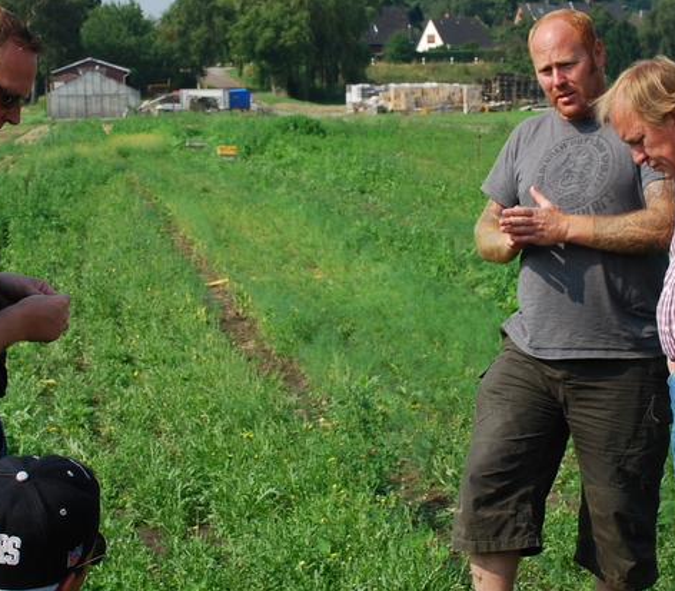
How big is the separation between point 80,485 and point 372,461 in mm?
3962

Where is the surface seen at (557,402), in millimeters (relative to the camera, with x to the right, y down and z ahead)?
(739, 360, 3963)

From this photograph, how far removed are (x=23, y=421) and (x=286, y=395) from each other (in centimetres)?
160

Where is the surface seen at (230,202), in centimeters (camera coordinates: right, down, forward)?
(-165, -145, 1842)

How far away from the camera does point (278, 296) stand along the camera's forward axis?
33.4ft

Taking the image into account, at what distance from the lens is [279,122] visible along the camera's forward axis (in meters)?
34.6

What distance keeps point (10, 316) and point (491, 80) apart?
7085 cm

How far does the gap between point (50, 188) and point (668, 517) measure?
15.9 m

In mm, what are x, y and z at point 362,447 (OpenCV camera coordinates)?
(129, 772, 6037)

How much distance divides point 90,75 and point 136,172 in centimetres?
3815

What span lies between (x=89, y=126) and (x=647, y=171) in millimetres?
40360

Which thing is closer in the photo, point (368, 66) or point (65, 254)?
point (65, 254)

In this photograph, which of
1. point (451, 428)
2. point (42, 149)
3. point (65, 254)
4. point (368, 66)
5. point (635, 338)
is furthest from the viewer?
point (368, 66)

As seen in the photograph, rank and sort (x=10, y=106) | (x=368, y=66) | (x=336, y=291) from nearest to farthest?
1. (x=10, y=106)
2. (x=336, y=291)
3. (x=368, y=66)

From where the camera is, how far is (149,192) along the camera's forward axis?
2077 centimetres

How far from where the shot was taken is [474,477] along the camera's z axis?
402 centimetres

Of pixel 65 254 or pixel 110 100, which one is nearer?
pixel 65 254

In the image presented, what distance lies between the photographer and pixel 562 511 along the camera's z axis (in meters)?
5.13

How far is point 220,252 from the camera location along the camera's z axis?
1330cm

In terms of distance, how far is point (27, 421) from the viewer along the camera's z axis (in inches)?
258

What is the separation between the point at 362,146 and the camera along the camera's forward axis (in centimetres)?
2987

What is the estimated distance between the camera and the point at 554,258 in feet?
13.0

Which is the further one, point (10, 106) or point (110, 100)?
point (110, 100)
